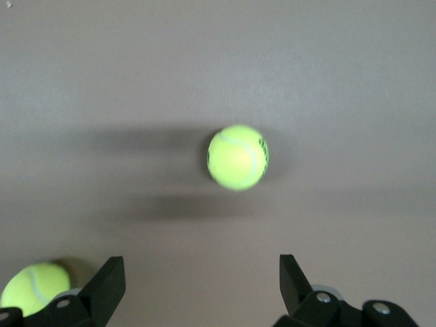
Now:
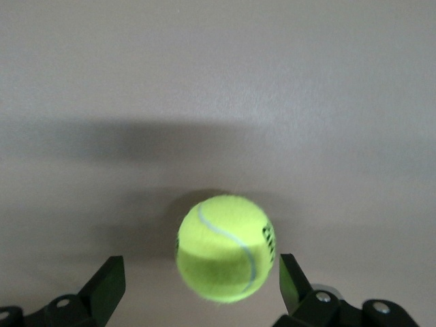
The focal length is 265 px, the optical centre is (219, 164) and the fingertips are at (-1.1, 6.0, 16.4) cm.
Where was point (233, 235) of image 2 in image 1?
[240, 142]
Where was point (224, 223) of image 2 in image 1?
[235, 136]
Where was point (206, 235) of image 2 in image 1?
[225, 145]
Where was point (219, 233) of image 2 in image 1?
[232, 142]
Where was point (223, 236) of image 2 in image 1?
[234, 143]
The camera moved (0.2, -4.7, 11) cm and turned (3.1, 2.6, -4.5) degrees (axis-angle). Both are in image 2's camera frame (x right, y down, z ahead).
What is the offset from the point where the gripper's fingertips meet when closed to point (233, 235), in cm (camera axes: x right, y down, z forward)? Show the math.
In image 1: (240, 142)
Lens distortion: small
With the camera's turn undone = (240, 142) rotated by (-3.1, -2.6, 4.5) degrees = (229, 158)
Shift in y = 158 − 235 = -77 px
Pixels from centre = 158 − 164 = -6 px
Depth = (focal length × move down − pixels from centre × move ahead) ÷ shift = (265 × (-4.7) − (-6) × 11) ÷ (-77) = (-1245.5 − (-66)) ÷ (-77) = -1179.5 ÷ (-77) = 15.3 cm
Right of the camera = (x − centre x) × depth ÷ focal length = (233 − 219) × 15.3 ÷ 265 = 0.8 cm
Down from the camera = (y − centre y) × depth ÷ focal length = (235 − 164) × 15.3 ÷ 265 = 4.1 cm
From the fingertips = (right, down, depth) − fingertips = (0.8, 4.1, 15.3) − (-1.1, 6.0, 16.4) = (1.9, -1.9, -1.1) cm
If I closed now, would that point be between the fingertips? no
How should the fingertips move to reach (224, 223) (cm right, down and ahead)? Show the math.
In image 1: (235, 136)
Lens distortion: small
With the camera's turn undone = (235, 136) rotated by (-3.1, -2.6, 4.5) degrees = (224, 151)
Shift in y = 151 − 223 = -72 px
Pixels from centre = 151 − 164 = -13 px
Depth = (focal length × move down − pixels from centre × move ahead) ÷ shift = (265 × (-4.7) − (-13) × 11) ÷ (-72) = (-1245.5 − (-143)) ÷ (-72) = -1102.5 ÷ (-72) = 15.3 cm
Right of the camera = (x − centre x) × depth ÷ focal length = (224 − 219) × 15.3 ÷ 265 = 0.3 cm
Down from the camera = (y − centre y) × depth ÷ focal length = (223 − 164) × 15.3 ÷ 265 = 3.4 cm
From the fingertips = (right, down, depth) − fingertips = (0.3, 3.4, 15.3) − (-1.1, 6.0, 16.4) = (1.4, -2.6, -1.1) cm
If I closed now, would that point be between the fingertips? no
